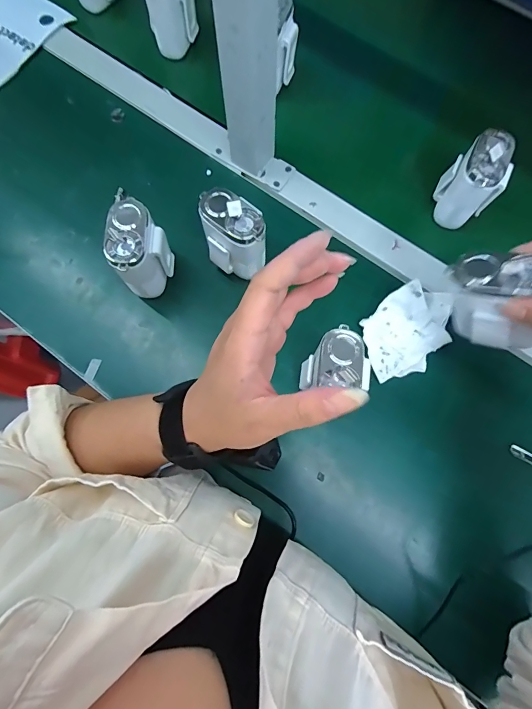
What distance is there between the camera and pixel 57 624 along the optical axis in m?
0.142

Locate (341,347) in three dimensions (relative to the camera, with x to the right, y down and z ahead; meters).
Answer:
(0.063, -0.006, 0.316)

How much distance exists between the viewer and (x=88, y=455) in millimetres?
293

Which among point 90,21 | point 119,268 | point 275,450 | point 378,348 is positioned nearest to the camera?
point 275,450

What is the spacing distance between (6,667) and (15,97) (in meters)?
0.601

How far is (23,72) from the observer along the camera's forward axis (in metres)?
0.488

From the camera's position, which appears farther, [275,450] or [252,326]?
[275,450]

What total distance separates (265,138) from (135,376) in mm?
299

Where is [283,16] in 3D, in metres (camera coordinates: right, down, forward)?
(0.019, -0.376, 0.415)

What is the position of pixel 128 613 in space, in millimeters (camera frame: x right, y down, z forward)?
(-57, 108, 156)

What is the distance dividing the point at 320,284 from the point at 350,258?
26 mm

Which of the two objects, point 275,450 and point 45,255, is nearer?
point 275,450

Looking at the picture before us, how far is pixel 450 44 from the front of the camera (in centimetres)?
58.0

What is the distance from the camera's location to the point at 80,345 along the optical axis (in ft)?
1.291

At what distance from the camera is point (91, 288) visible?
0.418 meters

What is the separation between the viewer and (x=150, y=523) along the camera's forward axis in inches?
8.98

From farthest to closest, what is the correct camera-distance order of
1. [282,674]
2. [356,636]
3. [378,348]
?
[378,348], [356,636], [282,674]

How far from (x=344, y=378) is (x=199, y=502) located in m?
0.149

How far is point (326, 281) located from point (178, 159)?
630mm

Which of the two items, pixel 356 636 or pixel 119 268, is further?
pixel 119 268

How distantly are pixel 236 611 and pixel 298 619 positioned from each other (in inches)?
1.50

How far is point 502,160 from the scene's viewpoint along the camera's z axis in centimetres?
36.8

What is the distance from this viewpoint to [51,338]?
1.312 ft
